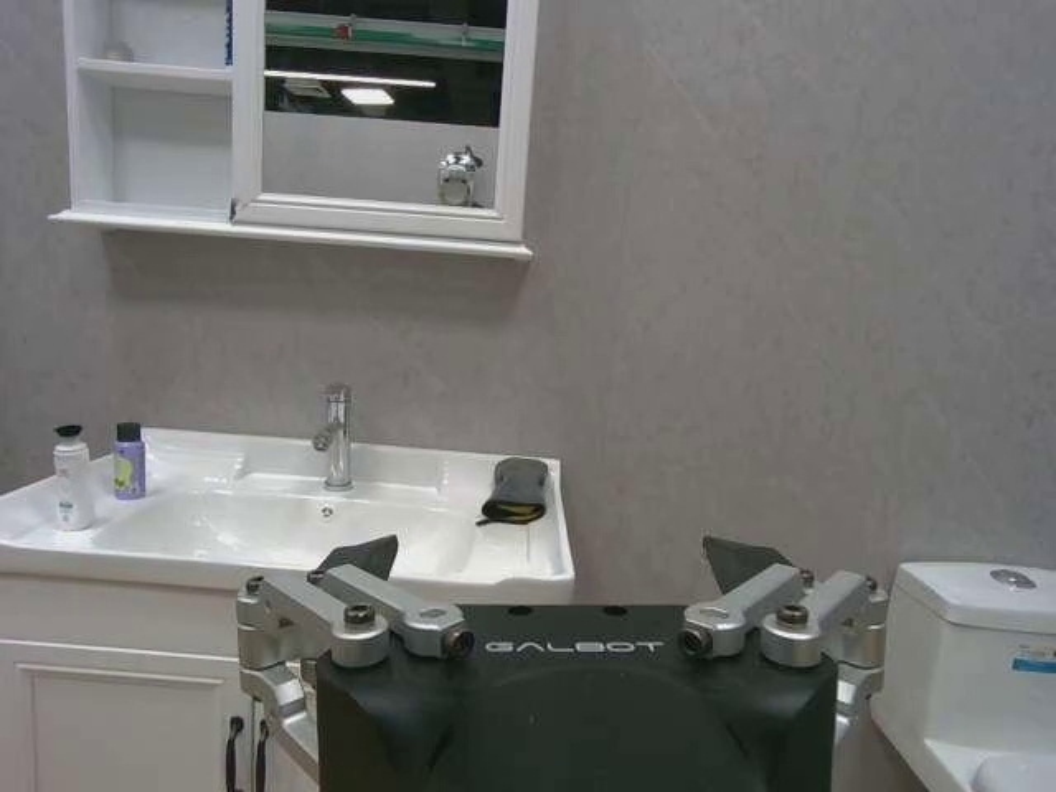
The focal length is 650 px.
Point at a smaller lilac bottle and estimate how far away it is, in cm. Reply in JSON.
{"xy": [131, 464], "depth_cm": 98.4}
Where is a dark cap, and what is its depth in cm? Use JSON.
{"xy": [68, 431], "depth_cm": 83.5}
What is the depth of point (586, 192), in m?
1.086
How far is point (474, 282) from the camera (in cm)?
111.9
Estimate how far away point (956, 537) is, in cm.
115.6
